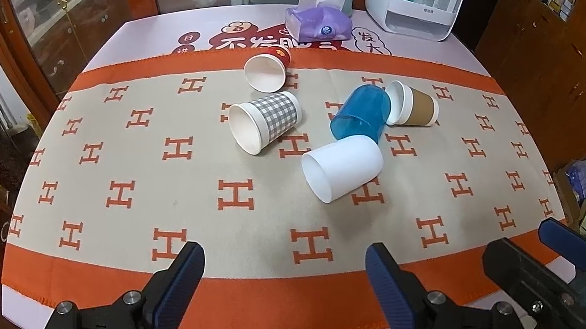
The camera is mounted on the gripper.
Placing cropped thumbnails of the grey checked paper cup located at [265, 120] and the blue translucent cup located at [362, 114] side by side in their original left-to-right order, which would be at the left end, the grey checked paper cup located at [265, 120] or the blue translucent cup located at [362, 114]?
the grey checked paper cup
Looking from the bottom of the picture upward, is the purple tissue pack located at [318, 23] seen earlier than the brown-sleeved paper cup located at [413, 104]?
no
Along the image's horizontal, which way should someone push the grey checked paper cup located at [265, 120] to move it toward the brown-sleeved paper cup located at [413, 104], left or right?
right
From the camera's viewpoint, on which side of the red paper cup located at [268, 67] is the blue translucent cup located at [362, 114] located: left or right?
right
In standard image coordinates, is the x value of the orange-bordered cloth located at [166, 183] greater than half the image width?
no
